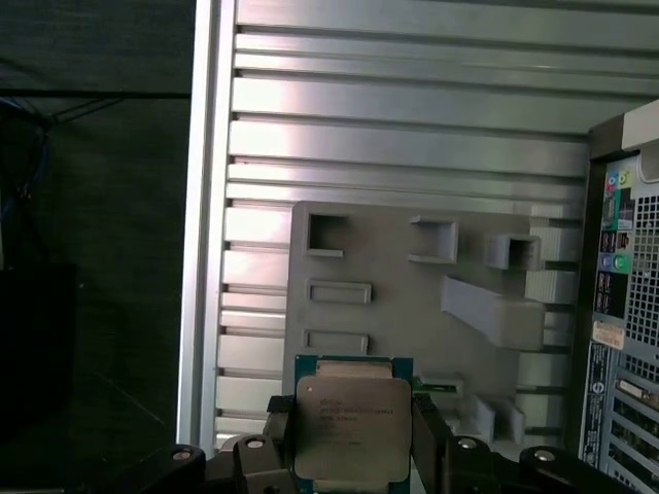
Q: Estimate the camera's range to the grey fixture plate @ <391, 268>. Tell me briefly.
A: Approximately 37.4 cm.
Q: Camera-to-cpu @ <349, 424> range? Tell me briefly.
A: Roughly 15.0 cm from the viewpoint.
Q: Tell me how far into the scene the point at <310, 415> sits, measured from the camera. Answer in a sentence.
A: The depth is 15.1 cm.
